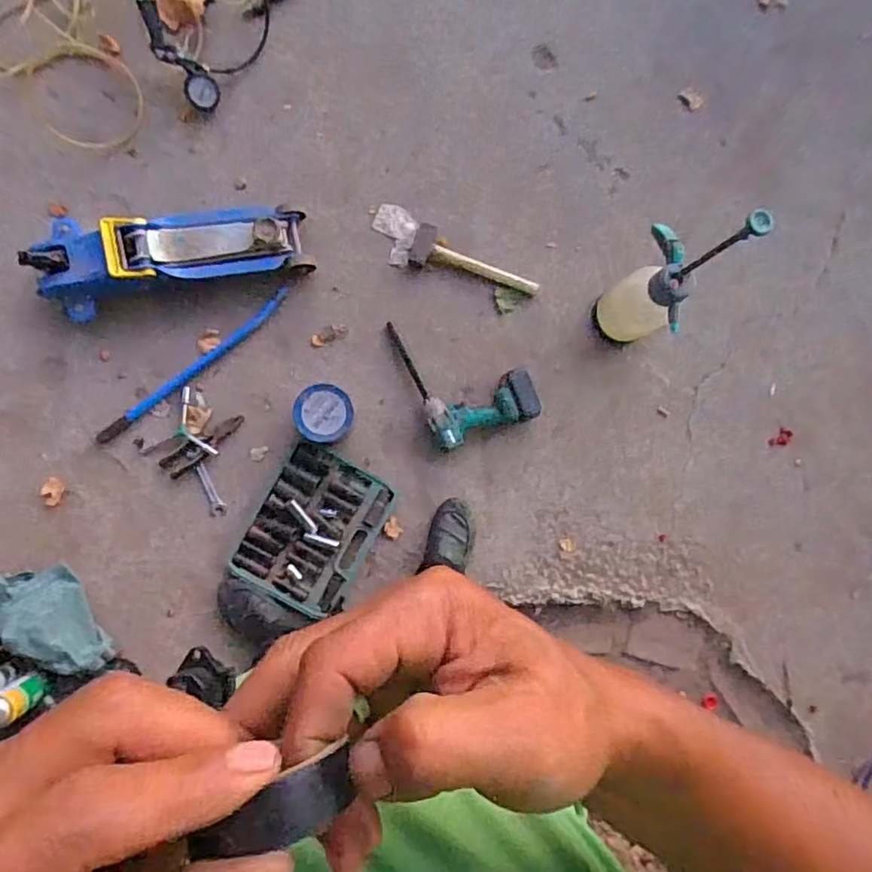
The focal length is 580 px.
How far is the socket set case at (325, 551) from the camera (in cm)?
125.4
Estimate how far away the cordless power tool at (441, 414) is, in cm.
128.8
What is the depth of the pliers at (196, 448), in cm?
125.5
